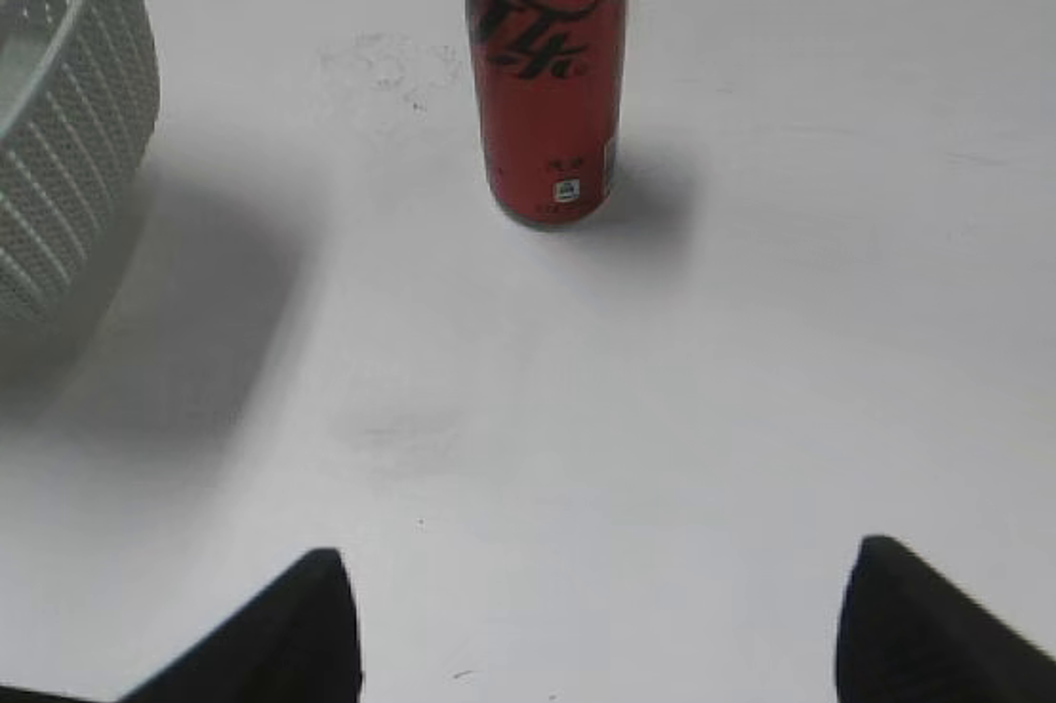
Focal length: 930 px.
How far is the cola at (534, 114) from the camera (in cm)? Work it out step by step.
Actual span: about 5.1 cm
Opposite edges: (481, 114), (618, 114)
Apparent span = 618 - 481 = 137 px
Distance = focal length * actual span / apparent span = 930 * 5.1 / 137 = 34.6 cm
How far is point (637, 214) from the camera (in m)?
0.401
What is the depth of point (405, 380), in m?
0.365
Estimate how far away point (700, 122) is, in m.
0.421
